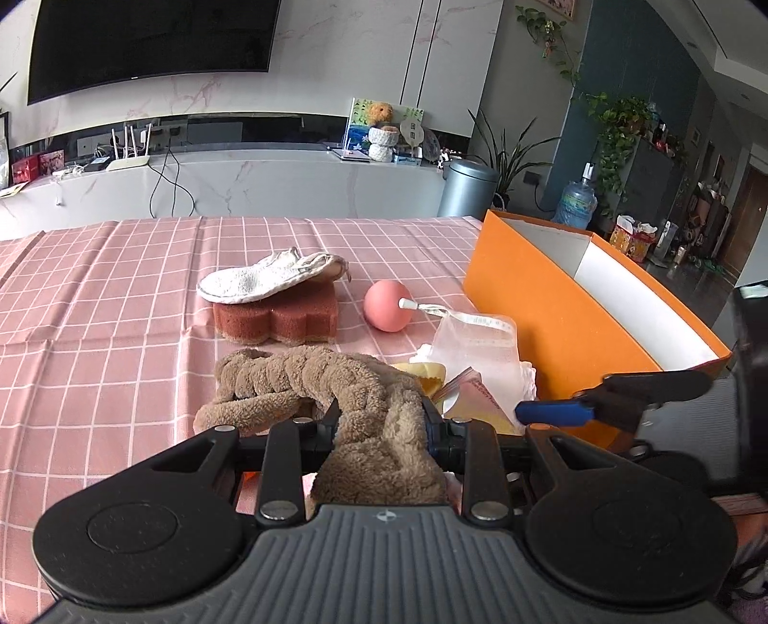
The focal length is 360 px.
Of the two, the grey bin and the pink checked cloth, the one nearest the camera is the pink checked cloth.
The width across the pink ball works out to 2 inches.
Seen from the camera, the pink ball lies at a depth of 14 inches.
